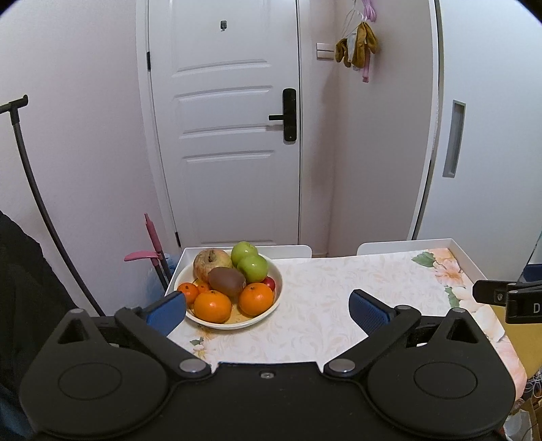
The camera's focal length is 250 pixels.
- Tell me how far into the scene the bowl located at <233, 322> sits, measured from the camera. Tell me briefly.
- It's roughly 393 mm from the lens.
- Tell me how far into the scene the spot at <105, 47> sits, measured from the camera. Tell me briefly.
- It's roughly 657 mm from the lens.
- Tell me how far into the scene the spot at <282, 284> sits, measured from the camera. Tell me briefly.
- It's roughly 433 mm from the lens.
- Tell me how far into the scene the spot at <372, 153> sits, measured from the camera. Tell me briefly.
- It's roughly 798 mm from the lens.
- Tell me how far into the scene the spot at <300, 101> sits, measured from the camera. Tell me briefly.
- It's roughly 1126 mm from the lens.
- Tell me how far into the scene the spot at <208, 272> sits, measured from the camera. Tell me briefly.
- It's roughly 413 mm from the lens.
- What is the depth value of the spot at <180, 235>? Tell me briefly.
- Estimated at 1523 mm.
- I'm wondering how far the spot at <208, 272> is from the bowl located at <233, 322>. Tell me briefly.
- About 93 mm, straight-line.
